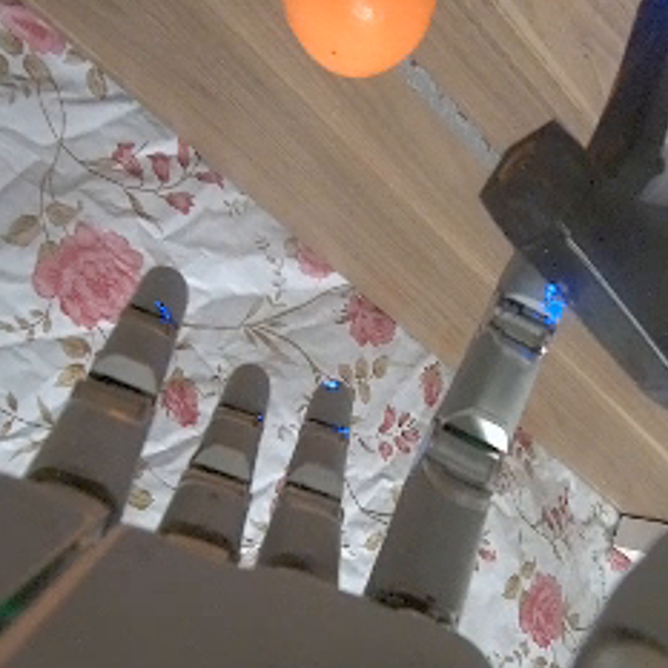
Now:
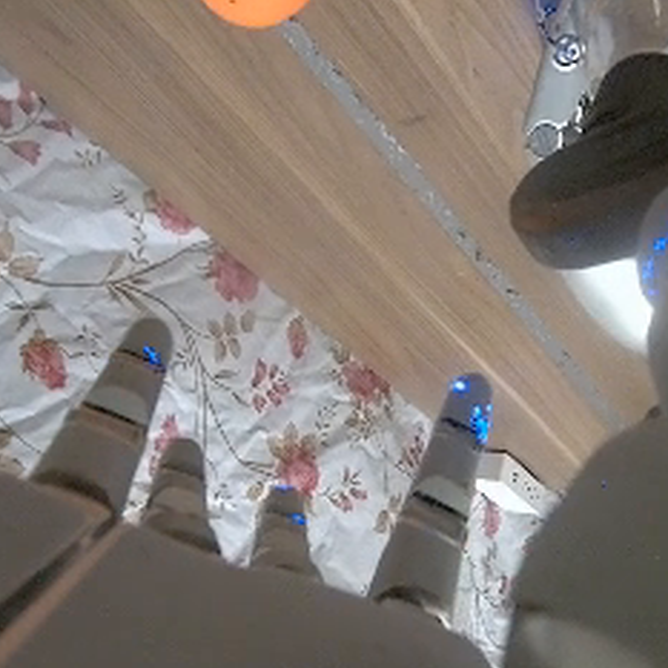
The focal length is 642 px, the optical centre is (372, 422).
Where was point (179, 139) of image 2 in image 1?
[315, 187]
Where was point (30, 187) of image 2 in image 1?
[180, 236]
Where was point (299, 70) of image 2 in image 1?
[424, 115]
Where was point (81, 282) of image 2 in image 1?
[220, 325]
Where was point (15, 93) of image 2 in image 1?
[175, 149]
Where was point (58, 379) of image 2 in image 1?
[191, 417]
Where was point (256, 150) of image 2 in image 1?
[386, 197]
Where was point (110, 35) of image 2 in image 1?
[249, 92]
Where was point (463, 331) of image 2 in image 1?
[612, 388]
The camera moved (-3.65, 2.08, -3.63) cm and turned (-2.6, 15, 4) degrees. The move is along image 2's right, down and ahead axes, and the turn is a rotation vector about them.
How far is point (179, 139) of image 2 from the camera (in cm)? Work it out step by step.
Same point in image 1: (315, 187)
Lens distortion: small, but non-square pixels can throw off triangulation
Depth by eye ≈ 52.6 cm
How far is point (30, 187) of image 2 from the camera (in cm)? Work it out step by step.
Same point in image 1: (180, 236)
Lens distortion: small, but non-square pixels can throw off triangulation
Depth by eye ≈ 52.6 cm
